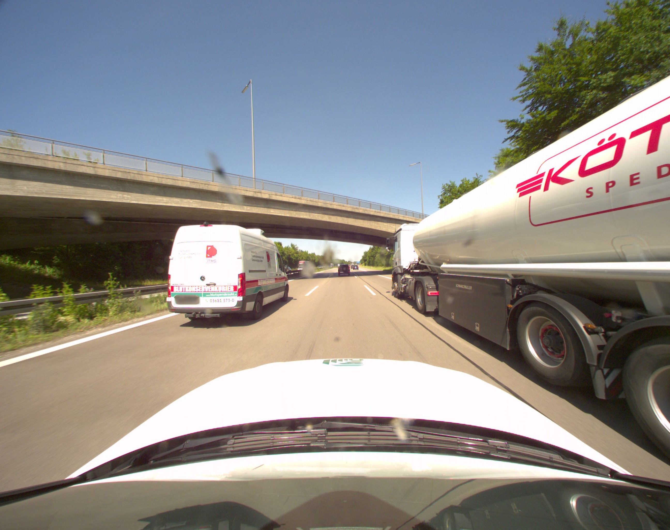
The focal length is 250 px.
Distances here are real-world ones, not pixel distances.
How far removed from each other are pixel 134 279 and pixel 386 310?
135 ft

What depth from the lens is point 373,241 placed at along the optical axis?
4797 cm

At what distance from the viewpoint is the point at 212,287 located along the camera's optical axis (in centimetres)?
488

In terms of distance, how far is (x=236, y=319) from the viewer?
5.74 meters

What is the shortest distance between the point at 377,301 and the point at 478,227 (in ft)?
21.0

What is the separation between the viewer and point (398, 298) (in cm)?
1109

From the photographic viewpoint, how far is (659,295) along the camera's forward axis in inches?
92.3

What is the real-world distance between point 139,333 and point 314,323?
414 cm

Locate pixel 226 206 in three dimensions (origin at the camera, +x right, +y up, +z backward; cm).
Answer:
(-933, 459, -2061)

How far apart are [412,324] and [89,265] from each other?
39.4 metres

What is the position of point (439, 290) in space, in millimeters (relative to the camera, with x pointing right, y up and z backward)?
(2523, -670, -6367)

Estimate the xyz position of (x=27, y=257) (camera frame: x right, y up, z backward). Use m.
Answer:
(-33.46, 0.59, -26.88)

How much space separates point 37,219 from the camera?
20.3m

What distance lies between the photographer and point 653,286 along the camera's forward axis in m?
2.28

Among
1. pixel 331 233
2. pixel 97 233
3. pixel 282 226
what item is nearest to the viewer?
pixel 97 233

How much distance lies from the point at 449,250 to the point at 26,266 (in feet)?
129

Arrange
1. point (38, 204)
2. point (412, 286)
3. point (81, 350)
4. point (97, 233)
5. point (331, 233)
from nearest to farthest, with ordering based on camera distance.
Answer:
1. point (81, 350)
2. point (412, 286)
3. point (38, 204)
4. point (97, 233)
5. point (331, 233)

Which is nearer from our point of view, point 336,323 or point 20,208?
point 336,323

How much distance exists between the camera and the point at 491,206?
167 inches

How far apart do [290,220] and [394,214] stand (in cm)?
1575

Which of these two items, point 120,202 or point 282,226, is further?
point 282,226

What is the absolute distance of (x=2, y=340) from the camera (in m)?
5.05

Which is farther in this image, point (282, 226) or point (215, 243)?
point (282, 226)
